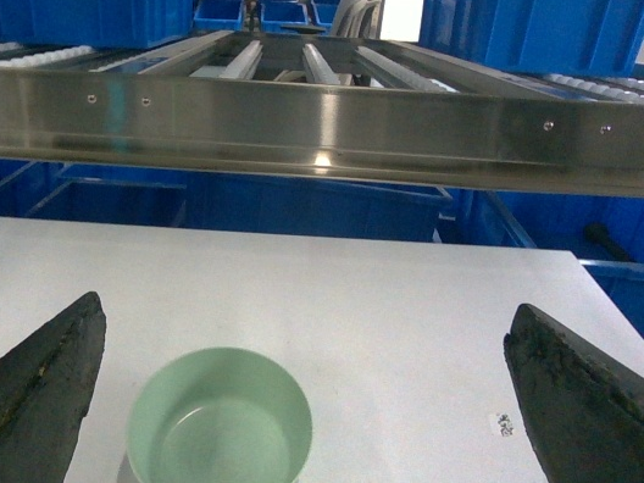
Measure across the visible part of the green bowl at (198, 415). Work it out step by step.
Actual span ≈ 12.3 cm
Opposite edges: (129, 415), (310, 415)
Span in the image = 310 − 129 = 181 px
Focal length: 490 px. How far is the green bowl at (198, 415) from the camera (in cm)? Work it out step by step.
Depth = focal length × actual span / span in the image = 490 × 12.3 / 181 = 33.3 cm
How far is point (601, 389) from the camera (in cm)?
7.6
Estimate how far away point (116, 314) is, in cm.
45.7
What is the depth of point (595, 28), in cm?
87.6
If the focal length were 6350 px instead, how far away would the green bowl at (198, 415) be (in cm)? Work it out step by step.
Depth = focal length × actual span / span in the image = 6350 × 12.3 / 181 = 431.5 cm
